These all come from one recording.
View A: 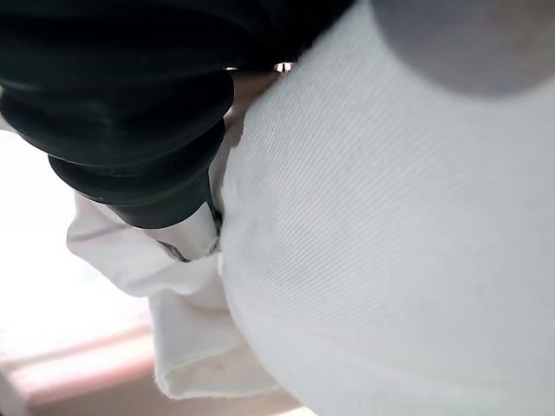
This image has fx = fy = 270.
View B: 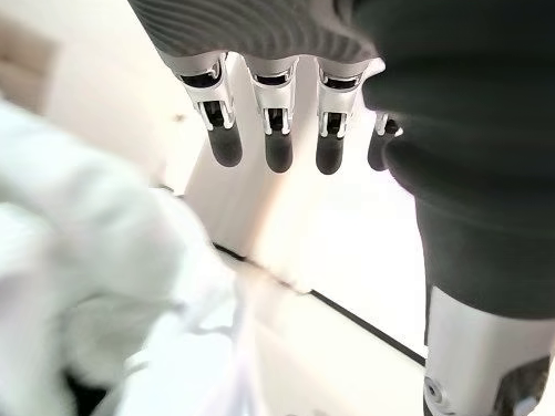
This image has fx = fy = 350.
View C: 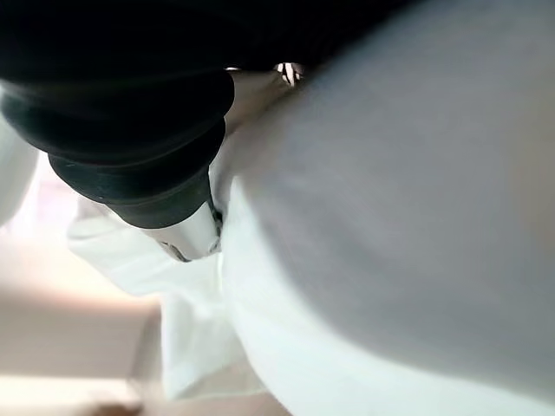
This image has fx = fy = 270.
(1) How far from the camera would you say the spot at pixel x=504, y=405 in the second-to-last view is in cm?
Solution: 7.0 cm from the camera.
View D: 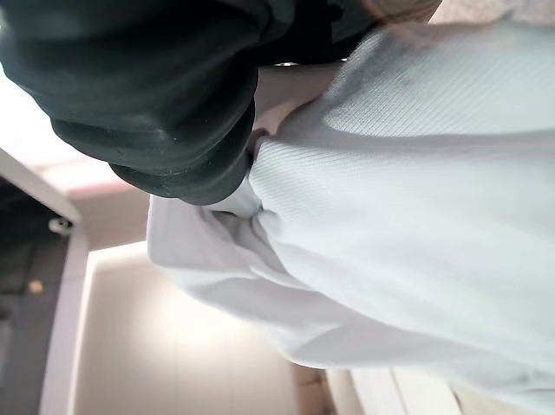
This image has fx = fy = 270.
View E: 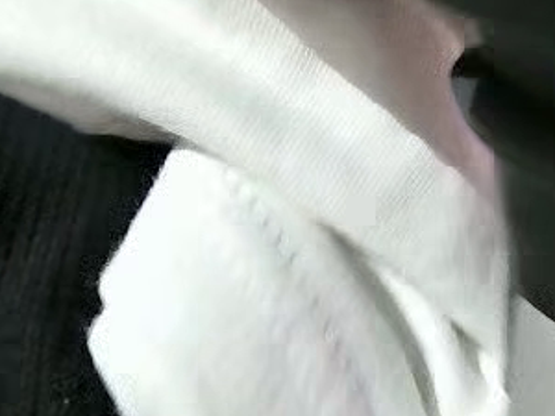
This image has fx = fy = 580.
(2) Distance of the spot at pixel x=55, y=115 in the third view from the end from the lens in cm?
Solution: I'd estimate 4.7 cm.
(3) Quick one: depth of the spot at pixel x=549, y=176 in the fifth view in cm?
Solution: Maybe 5.6 cm.
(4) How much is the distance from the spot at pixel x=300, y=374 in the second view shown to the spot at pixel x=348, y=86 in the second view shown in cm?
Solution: Somewhere around 23.1 cm.
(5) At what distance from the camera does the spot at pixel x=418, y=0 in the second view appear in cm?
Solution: About 4.6 cm from the camera.
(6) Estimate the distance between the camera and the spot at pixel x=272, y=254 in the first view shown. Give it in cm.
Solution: Estimated at 7.2 cm.
